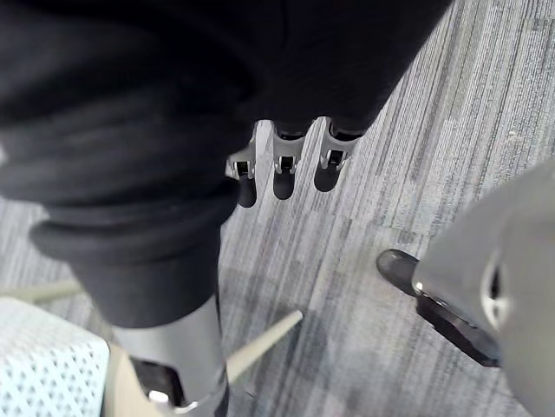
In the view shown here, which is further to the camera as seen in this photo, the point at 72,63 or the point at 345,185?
the point at 345,185

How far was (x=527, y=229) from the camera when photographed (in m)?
0.134

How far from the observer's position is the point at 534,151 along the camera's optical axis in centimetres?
48.7

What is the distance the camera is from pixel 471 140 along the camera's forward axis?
0.529 metres

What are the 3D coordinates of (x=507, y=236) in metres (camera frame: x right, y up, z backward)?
(0.135, -0.010, -0.147)

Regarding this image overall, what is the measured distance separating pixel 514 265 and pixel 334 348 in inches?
20.06

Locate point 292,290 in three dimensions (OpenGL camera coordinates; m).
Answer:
(0.054, -0.173, -0.632)

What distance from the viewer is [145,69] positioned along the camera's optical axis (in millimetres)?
40

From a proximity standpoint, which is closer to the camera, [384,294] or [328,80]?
[328,80]

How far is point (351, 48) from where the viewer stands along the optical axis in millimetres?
53

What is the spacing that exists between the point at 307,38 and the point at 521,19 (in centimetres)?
79.7

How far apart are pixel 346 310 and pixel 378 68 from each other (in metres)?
0.584

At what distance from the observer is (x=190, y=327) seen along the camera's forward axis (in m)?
0.068

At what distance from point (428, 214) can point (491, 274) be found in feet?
1.399

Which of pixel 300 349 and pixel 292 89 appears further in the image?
pixel 300 349

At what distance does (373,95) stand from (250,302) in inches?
25.72

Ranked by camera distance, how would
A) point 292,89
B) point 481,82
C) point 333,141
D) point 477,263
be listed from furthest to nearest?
1. point 481,82
2. point 477,263
3. point 333,141
4. point 292,89

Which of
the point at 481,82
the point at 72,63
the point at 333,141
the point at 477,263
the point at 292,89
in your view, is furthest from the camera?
the point at 481,82

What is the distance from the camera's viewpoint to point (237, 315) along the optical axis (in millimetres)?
683

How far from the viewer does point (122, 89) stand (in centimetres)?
4.0

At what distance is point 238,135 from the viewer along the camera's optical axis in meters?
0.059

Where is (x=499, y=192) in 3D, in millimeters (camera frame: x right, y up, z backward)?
(148, 17, -167)

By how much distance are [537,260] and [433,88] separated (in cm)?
58.2
